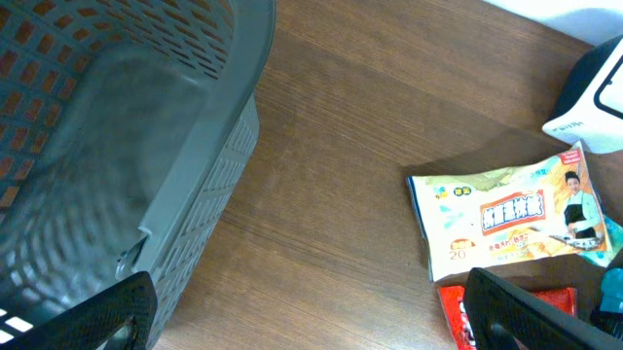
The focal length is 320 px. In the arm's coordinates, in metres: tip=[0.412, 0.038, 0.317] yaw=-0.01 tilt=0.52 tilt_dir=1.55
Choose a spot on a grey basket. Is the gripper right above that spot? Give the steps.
Grey basket: at (118, 116)
Spot straight below the gripper: (311, 216)
Gap right in the picture ≈ -0.247 m
Gap up in the picture ≈ 0.127 m
Picture right, in the arm's axes = (cos(yaw), sin(yaw)) = (cos(-0.01), sin(-0.01)) = (1.000, -0.010)
Picture up, in the arm's axes = (-sin(yaw), cos(yaw)) = (0.010, 1.000)
Move = gap right × picture right + gap up × picture up = -0.247 × (1.000, -0.010) + 0.127 × (0.010, 1.000) = (-0.246, 0.129) m
Target = tip + move = (0.412, 0.038) + (-0.246, 0.129) = (0.166, 0.167) m
Distance to move = √((-0.246)² + 0.129²) = 0.278 m
Lined up (within 0.02 m)? 0.278 ≥ 0.02, so no
